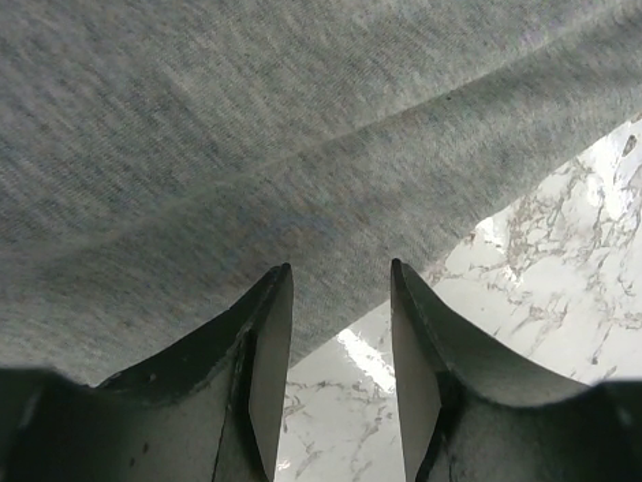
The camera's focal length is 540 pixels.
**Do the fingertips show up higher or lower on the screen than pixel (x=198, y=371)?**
The fingertips are higher in the camera image.

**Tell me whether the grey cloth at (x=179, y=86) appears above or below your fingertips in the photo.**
In the photo, the grey cloth at (x=179, y=86) is above the fingertips.

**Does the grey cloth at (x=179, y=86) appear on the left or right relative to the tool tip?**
The side of the gripper that the grey cloth at (x=179, y=86) is on is the left.

